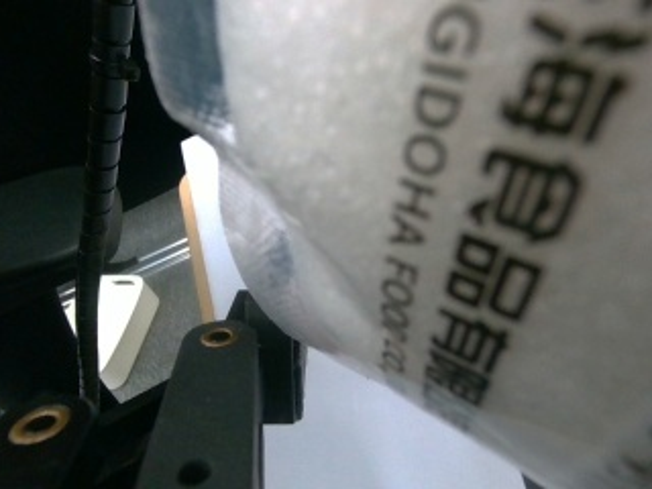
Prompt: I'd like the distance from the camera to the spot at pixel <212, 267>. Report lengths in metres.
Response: approx. 0.279 metres

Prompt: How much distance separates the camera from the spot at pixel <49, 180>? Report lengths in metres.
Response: approx. 0.258 metres

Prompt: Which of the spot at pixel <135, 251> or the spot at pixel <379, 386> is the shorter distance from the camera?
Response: the spot at pixel <379, 386>

